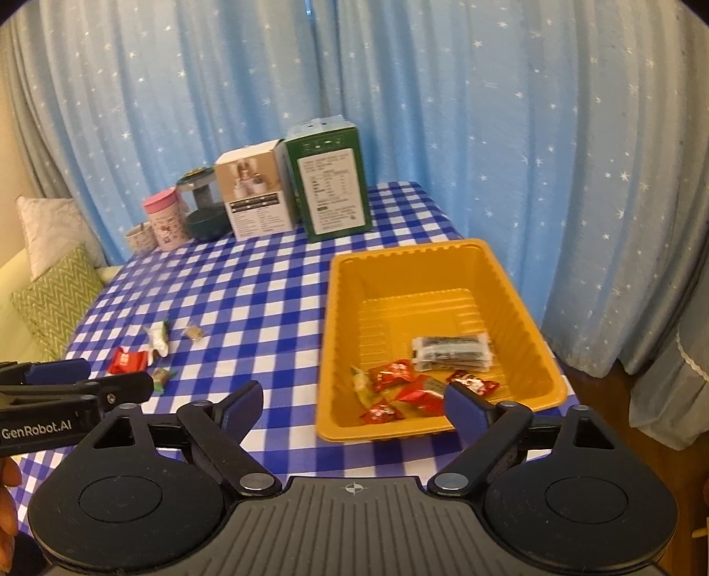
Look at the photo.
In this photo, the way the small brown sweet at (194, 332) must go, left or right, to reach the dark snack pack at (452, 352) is right.
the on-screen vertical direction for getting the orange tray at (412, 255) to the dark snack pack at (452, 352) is down
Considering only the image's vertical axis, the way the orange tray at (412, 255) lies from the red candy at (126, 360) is up.
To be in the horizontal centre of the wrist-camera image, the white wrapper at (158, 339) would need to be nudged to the right.
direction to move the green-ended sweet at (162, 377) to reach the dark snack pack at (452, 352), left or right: right
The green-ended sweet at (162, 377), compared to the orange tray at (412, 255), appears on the left side in the image.
